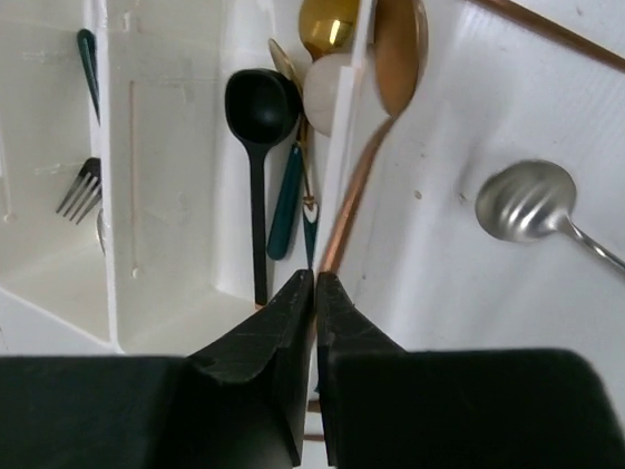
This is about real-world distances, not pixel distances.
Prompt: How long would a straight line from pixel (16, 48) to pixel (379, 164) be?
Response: about 9.6 inches

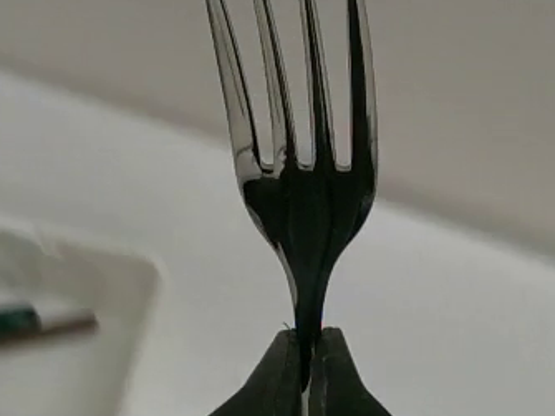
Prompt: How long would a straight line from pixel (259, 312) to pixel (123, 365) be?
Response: about 3.5 inches

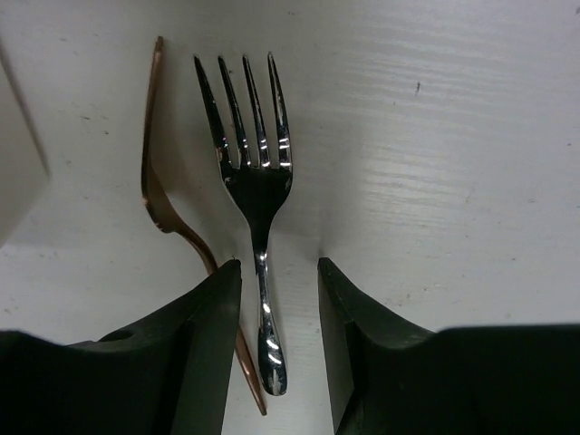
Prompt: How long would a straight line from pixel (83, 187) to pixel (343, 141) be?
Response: about 3.9 inches

